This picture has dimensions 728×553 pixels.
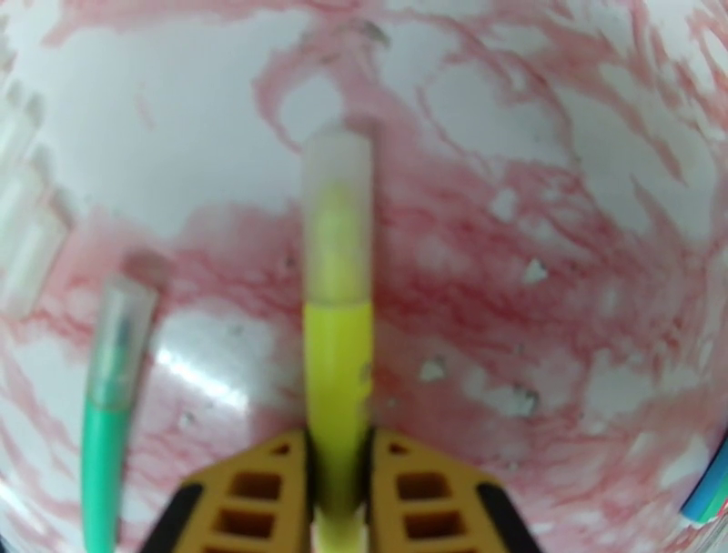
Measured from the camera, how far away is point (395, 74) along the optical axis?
0.085 meters

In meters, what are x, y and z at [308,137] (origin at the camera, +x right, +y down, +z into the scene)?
(-0.008, -0.029, 0.087)

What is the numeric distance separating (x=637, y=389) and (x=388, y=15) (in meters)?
0.140

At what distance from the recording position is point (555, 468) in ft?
0.310

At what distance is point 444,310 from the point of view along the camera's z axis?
3.55 inches

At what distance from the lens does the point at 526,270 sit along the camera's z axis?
0.089m

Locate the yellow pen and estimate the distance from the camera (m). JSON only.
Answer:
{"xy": [337, 364], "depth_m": 0.078}

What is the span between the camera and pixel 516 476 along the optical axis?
95 millimetres

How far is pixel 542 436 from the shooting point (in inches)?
3.67

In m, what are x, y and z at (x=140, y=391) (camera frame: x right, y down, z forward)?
(-0.059, 0.037, 0.093)

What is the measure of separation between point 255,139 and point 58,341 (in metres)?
0.090

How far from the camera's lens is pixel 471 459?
3.70 inches

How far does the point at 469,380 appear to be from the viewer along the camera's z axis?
9.2cm

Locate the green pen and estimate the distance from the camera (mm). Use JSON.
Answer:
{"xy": [101, 455], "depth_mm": 84}

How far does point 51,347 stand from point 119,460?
4.3cm

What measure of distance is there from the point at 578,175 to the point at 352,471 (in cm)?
9.6
